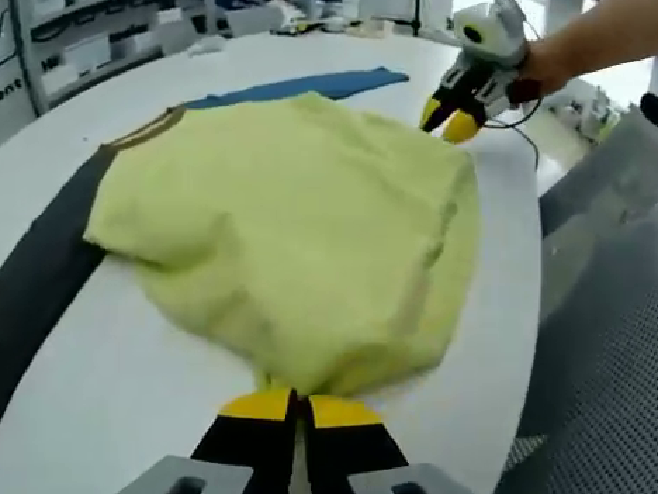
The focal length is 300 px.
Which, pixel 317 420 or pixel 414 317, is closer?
pixel 317 420

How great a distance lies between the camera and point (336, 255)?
18.3 centimetres

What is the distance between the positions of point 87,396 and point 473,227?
0.293 m

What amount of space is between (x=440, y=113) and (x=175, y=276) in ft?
1.019

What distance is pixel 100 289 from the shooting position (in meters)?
0.159

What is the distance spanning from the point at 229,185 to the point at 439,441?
8.81 inches

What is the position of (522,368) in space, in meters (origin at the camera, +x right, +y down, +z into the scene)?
(0.122, 0.073, 0.146)

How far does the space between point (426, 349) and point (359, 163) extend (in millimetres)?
174

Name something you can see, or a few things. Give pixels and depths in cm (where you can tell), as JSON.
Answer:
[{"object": "white counter", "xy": [127, 387], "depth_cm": 11.9}, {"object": "black strip", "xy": [16, 317]}]

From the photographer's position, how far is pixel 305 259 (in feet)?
0.575

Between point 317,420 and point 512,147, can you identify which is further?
point 512,147

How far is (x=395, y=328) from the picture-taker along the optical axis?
0.471ft

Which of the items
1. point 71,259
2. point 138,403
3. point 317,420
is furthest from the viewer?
point 71,259

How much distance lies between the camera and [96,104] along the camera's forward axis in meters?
0.479

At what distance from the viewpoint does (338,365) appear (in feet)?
0.411

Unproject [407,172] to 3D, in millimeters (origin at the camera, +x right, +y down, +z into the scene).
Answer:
(71, -67, 259)

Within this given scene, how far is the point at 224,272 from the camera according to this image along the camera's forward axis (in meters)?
0.160

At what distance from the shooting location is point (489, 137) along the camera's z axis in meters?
0.365
